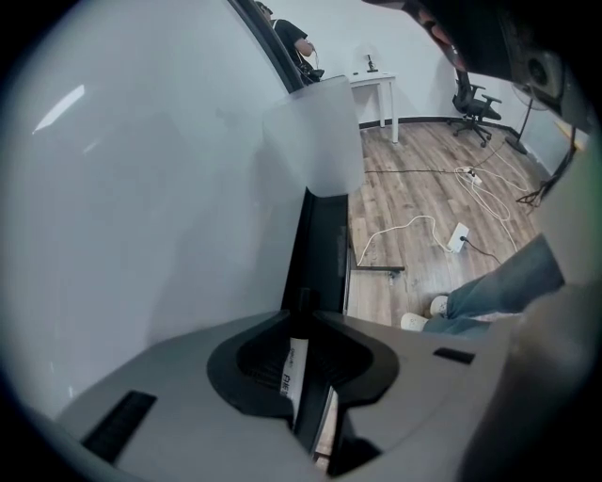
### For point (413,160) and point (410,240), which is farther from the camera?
I'd go with point (413,160).

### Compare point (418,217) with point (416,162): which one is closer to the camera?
Should be point (418,217).

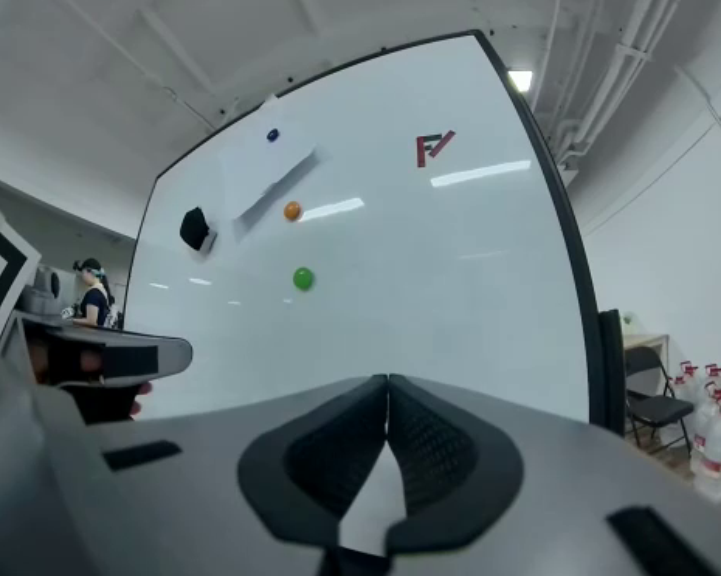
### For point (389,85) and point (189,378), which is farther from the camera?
I'd go with point (189,378).

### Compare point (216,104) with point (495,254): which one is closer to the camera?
Should be point (495,254).

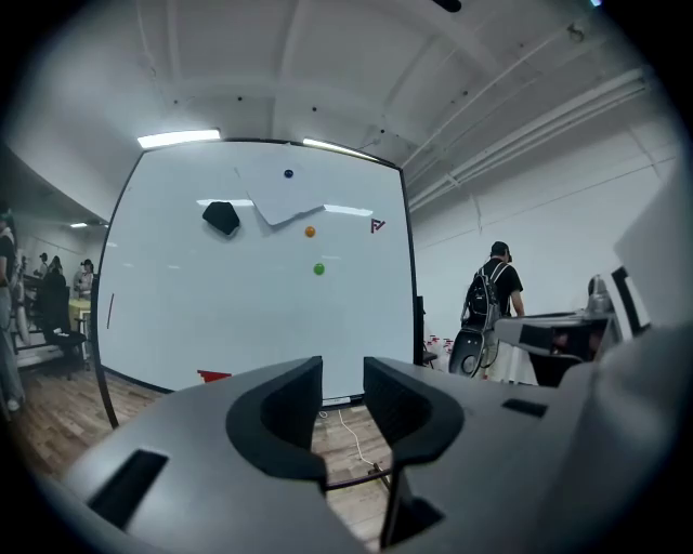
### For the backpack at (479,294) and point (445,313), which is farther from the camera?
I'd go with point (445,313).

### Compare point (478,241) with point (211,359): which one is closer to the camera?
Should be point (211,359).

